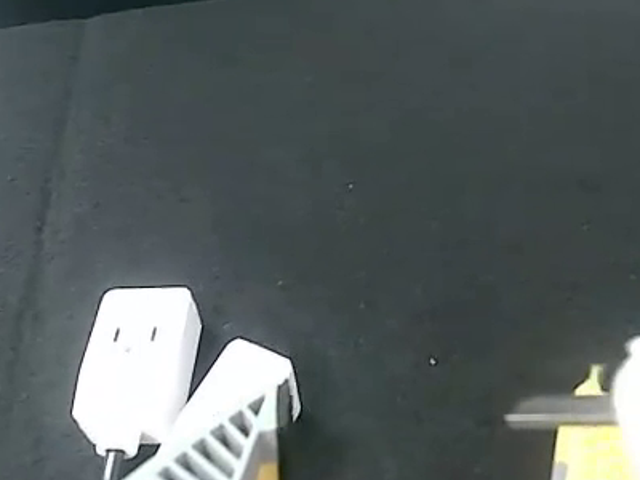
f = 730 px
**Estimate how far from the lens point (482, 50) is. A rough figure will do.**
383 mm.

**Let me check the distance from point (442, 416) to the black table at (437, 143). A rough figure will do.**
143 mm.

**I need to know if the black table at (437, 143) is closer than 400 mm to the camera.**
Yep.

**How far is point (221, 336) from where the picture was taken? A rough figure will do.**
257 mm.

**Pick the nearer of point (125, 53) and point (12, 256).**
Point (12, 256).

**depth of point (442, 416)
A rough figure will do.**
230 mm.

